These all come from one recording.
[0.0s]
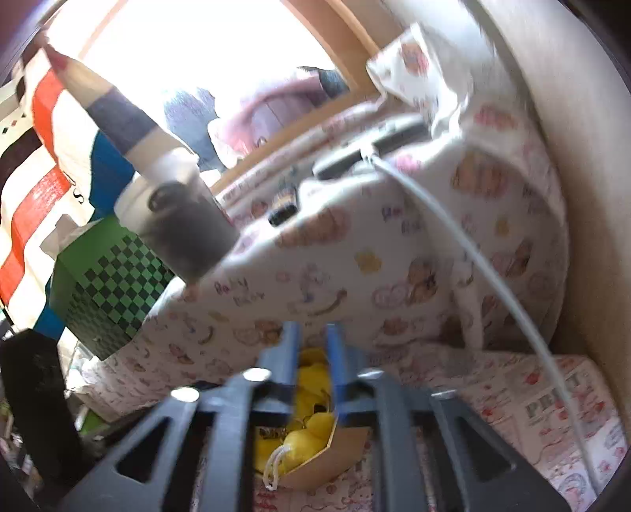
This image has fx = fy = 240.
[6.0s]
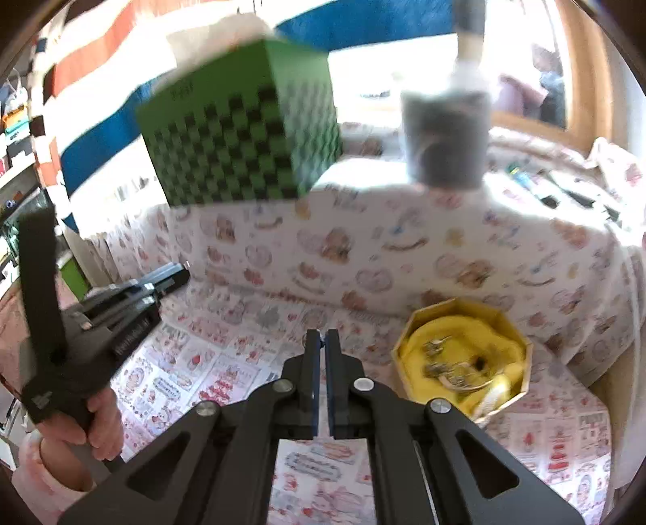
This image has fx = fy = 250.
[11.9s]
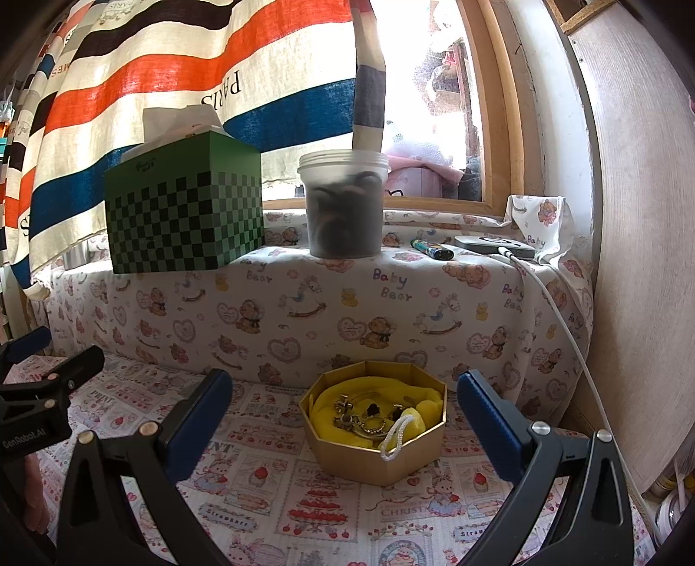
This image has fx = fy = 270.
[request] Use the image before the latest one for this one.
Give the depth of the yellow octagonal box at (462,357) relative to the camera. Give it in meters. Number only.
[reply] 0.187
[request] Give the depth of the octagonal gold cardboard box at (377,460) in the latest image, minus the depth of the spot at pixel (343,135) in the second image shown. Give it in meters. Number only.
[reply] -0.107
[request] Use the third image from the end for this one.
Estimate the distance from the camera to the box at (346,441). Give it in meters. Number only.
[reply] 0.125
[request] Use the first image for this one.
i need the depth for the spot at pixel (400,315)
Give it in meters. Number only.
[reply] 0.181
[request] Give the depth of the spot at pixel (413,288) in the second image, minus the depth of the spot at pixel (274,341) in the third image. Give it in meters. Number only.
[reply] -0.040
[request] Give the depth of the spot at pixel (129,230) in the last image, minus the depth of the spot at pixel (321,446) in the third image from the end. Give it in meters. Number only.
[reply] 0.094
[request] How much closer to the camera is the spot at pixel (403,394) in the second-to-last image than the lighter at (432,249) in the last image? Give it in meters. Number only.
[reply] 0.087
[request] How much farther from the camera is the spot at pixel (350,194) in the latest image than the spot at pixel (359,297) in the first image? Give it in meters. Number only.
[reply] 0.069
